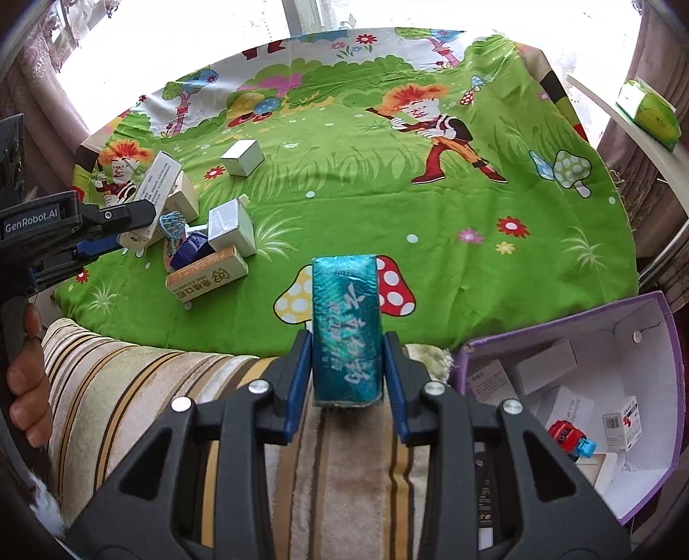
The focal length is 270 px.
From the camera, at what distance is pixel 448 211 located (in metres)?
0.246

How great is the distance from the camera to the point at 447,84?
1.172 ft

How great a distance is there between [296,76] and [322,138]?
0.238 meters

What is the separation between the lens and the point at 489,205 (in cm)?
24.2

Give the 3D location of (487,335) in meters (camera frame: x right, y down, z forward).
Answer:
(0.105, 0.051, 0.176)

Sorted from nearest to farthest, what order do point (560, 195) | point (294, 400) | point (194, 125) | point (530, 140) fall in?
point (294, 400) < point (560, 195) < point (530, 140) < point (194, 125)

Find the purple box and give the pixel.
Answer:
(662,344)

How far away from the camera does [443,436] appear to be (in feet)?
0.183

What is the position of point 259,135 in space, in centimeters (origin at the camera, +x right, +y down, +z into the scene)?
(-15.5, -22.7, 39.8)

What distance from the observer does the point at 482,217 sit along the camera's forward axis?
236 mm

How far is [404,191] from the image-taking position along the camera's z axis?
268 mm

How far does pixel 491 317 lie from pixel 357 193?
0.181 m

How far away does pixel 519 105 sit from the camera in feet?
0.866

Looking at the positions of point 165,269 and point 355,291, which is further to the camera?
point 165,269

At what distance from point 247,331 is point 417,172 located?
0.798 ft

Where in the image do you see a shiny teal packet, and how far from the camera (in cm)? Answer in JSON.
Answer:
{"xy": [346, 332], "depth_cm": 11.1}

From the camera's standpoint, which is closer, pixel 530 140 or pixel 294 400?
pixel 294 400

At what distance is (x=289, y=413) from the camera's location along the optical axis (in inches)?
2.78

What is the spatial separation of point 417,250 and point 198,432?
0.208 metres

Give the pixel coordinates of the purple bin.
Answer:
(662, 309)
